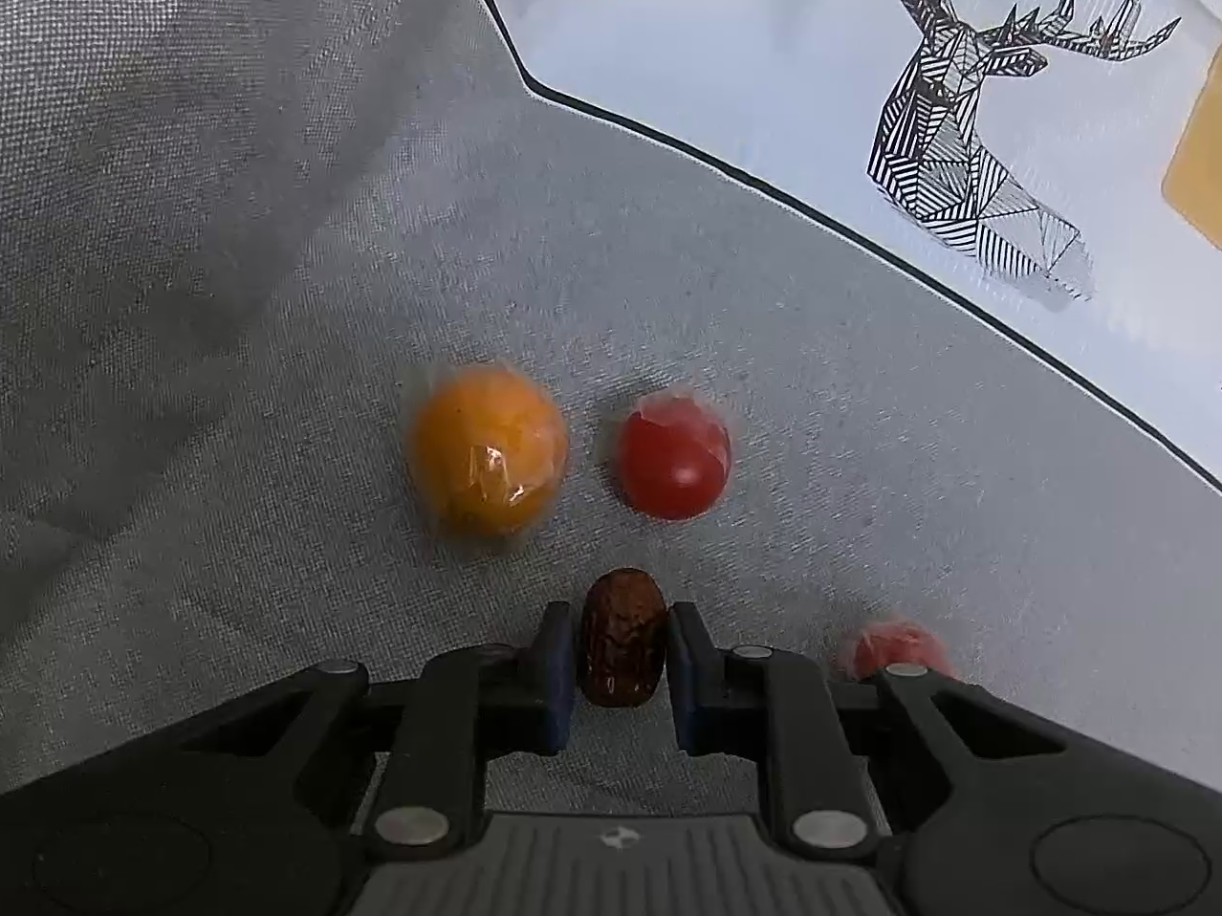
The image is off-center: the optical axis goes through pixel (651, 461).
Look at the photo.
Hey, could you tell me where the deer drawing sits relative to the gripper camera? Give me x, y, z in m, with the axes defined as x right, y down, z forward. (0.128, -0.119, 0.263)
